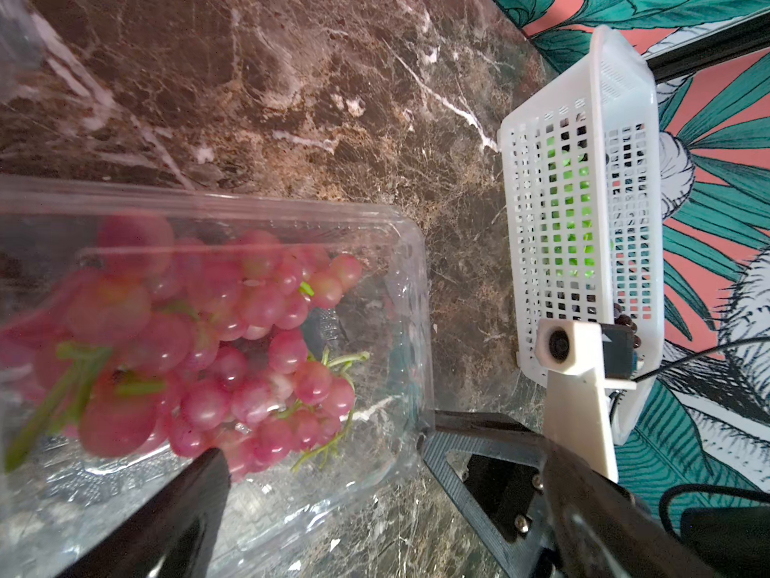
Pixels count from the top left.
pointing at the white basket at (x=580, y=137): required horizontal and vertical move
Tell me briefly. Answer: Adjust 168 mm to the right and 65 mm up.
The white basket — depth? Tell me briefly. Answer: 272 mm.
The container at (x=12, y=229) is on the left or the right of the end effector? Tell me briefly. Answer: My answer: left.
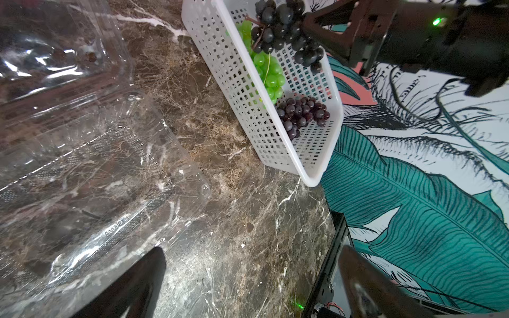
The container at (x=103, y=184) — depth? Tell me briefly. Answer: 186 mm.
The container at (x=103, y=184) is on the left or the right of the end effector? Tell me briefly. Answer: My answer: left.
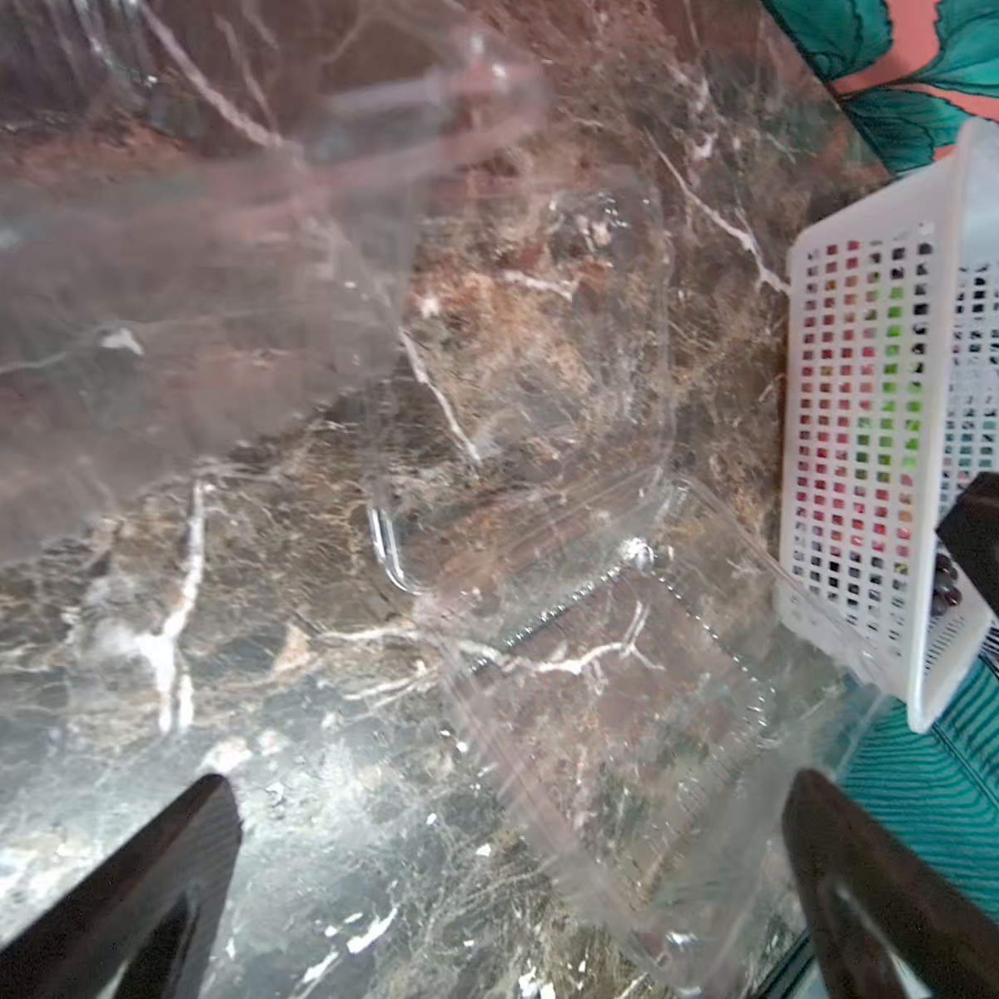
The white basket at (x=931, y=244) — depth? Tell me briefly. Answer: 305 mm.
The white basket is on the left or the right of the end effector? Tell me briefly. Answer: My answer: right.
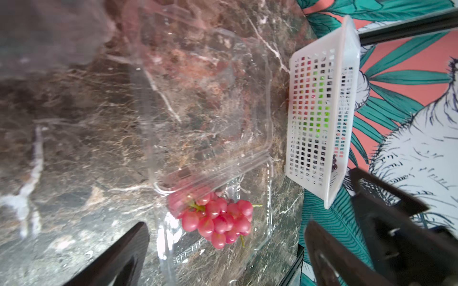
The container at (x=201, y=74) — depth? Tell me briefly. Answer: 195 mm.
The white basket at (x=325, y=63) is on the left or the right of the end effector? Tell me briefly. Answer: My answer: right.
